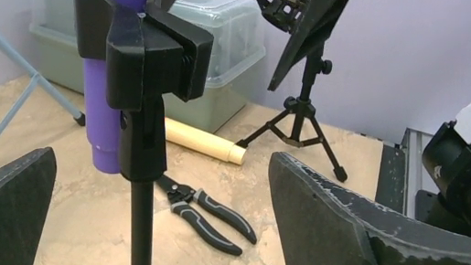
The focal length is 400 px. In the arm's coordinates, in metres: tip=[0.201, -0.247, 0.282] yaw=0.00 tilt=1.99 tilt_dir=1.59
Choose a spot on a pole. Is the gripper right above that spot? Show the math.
Pole: at (142, 238)
Where the gripper would land: below the image
Offset right in the image ≈ -0.010 m
Offset up in the image ≈ 0.031 m
Image right, in the arm's axes = (cos(yaw), sin(yaw)) = (cos(0.00), sin(0.00)) = (1.000, 0.000)
Image up, in the arm's axes = (-sin(yaw), cos(yaw)) = (0.000, 1.000)
Move = offset right · image right + offset up · image up = -0.010 · (1.000, 0.000) + 0.031 · (0.000, 1.000) = (-0.010, 0.031) m
Goal = tip + move = (0.201, -0.247) + (-0.010, 0.031) = (0.191, -0.216) m
Length of the move = √((-0.010)² + 0.031²) = 0.033 m
Lined up (within 0.02 m)? 0.033 ≥ 0.02, so no
